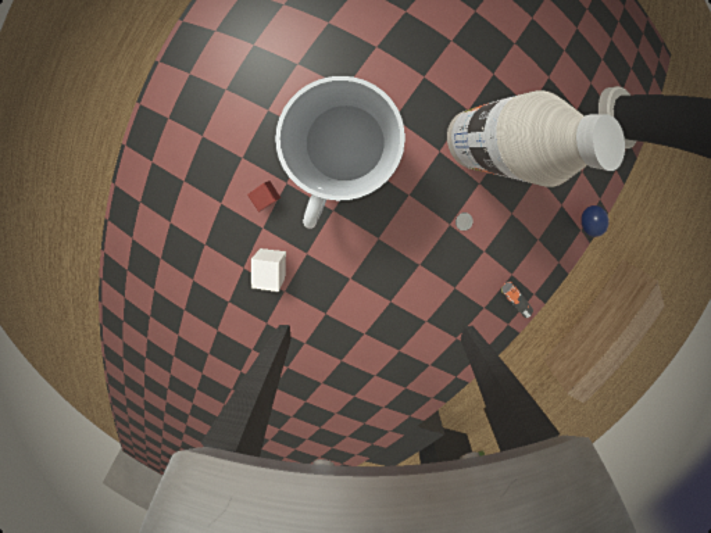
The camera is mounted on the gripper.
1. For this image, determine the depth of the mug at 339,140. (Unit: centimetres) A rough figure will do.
Approximately 26 cm
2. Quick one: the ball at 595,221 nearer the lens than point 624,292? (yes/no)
Yes
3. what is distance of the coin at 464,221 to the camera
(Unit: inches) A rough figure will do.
Approximately 11 in
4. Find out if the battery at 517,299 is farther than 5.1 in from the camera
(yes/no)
Yes
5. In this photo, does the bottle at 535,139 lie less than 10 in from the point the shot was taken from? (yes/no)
Yes
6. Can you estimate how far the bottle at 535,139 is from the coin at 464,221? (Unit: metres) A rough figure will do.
Approximately 0.17 m
